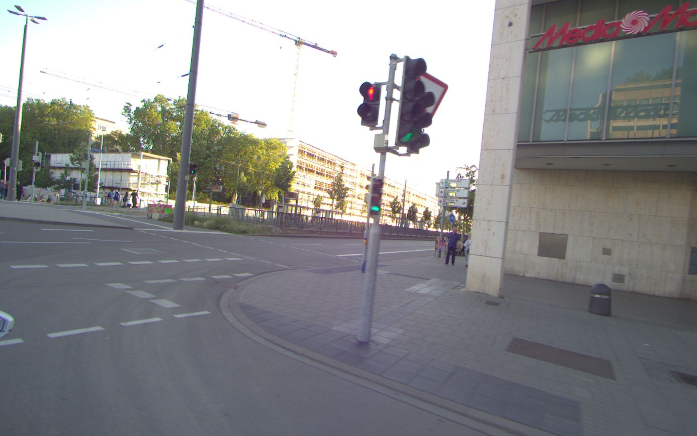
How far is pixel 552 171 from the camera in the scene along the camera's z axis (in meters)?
14.0

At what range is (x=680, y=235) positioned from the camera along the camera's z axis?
12119 millimetres

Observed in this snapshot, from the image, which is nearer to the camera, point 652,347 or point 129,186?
point 652,347

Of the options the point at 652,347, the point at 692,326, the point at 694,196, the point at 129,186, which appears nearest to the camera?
the point at 652,347

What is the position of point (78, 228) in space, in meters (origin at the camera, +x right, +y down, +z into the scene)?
(-10.39, 0.02, 13.69)

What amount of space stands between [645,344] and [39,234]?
50.9ft

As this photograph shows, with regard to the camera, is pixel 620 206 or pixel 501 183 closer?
pixel 501 183

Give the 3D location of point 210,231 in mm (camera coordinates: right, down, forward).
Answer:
(-7572, 213, 19428)

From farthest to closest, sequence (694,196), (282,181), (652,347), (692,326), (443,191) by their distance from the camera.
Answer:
(282,181) → (443,191) → (694,196) → (692,326) → (652,347)

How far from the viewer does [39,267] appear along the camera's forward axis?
6782mm

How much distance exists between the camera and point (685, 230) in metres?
12.1

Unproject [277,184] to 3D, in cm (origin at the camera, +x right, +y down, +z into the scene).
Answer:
(-685, -399, 3402)

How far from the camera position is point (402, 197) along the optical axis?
214 feet

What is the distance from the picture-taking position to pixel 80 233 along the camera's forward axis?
40.7 feet

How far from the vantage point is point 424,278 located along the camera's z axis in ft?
37.3

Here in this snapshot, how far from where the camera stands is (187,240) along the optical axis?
14329mm

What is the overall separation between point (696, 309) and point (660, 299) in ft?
4.44

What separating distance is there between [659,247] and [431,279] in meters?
8.25

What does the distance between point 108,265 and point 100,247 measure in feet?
8.93

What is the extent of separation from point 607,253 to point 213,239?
1557cm

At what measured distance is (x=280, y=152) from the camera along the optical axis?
78686mm

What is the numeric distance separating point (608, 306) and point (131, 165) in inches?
2520

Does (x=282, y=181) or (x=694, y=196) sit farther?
(x=282, y=181)
